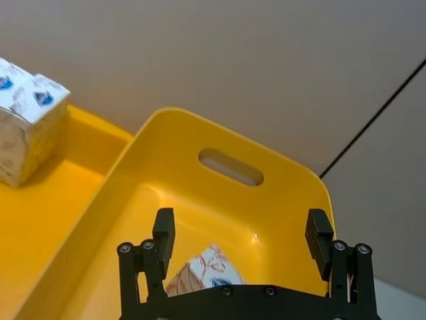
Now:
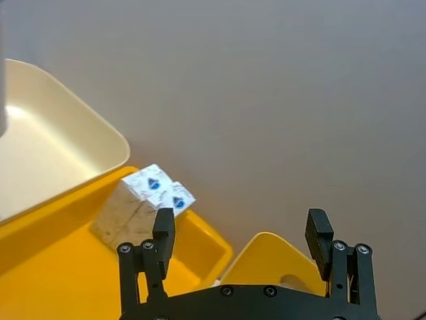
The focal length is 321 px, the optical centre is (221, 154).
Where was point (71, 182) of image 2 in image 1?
out of view
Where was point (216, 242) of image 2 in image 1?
[114, 135]
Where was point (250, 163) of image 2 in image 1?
[123, 28]
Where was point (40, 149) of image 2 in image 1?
out of view
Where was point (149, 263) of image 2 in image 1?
on the gripper
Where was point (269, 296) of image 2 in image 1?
on the gripper
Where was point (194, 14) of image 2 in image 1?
out of view
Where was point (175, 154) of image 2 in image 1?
[29, 41]
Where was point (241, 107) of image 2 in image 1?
out of view
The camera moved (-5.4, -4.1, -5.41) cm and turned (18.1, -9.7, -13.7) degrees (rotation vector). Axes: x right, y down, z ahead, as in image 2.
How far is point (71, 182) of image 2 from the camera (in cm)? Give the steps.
Match in image 1: out of view, so can't triangulate
Depth: about 44.7 cm
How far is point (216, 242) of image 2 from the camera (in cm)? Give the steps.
Match in image 1: (114, 135)
Lens distortion: small
With the camera's turn undone = (114, 135) rotated by (-18.1, 9.7, 13.7) degrees = (165, 218)
Disparity in x = 165 - 216 = -51 px
Pixels from centre = 165 - 221 = -56 px
Depth = (focal length * move right - pixels from centre * move ahead) / disparity = (321 * (-5.4) - (-56) * (-5.41)) / (-51) = (-1733.4 - 302.96) / (-51) = -2036.36 / (-51) = 39.9 cm
